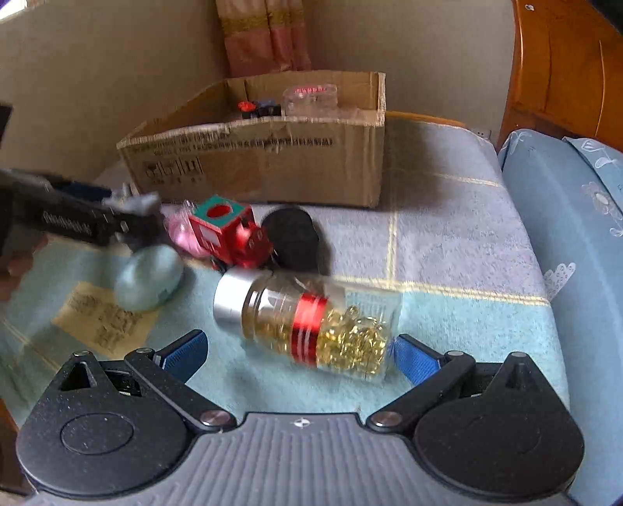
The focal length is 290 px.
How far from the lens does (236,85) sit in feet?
1.270

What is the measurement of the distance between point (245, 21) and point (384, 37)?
1.653ft

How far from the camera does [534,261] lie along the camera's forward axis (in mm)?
185

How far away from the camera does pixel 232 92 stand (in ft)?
1.304

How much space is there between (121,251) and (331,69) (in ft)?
3.305

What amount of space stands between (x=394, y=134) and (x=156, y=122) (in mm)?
297

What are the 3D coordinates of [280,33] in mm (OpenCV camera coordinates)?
(-55, -620, 585)

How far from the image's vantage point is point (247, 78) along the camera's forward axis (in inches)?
14.89

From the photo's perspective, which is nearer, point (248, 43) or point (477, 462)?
point (477, 462)

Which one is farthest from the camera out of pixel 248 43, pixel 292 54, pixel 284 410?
pixel 292 54

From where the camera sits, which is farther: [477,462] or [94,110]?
[94,110]

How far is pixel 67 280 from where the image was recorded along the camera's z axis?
0.222 meters

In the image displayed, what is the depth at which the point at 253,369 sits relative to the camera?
0.514ft

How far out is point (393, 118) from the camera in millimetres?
382

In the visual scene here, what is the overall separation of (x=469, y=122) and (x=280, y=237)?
1077mm

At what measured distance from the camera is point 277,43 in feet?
1.996

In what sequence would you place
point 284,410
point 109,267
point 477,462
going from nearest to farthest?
1. point 477,462
2. point 284,410
3. point 109,267

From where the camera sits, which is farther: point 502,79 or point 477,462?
point 502,79

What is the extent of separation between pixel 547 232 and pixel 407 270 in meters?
0.557

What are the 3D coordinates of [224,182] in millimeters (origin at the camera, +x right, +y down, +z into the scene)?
(-68, -75, 243)

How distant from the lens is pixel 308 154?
0.207 metres

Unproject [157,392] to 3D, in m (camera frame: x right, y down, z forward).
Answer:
(-0.039, 0.034, 0.066)

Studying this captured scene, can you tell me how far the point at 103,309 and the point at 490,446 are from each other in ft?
0.826
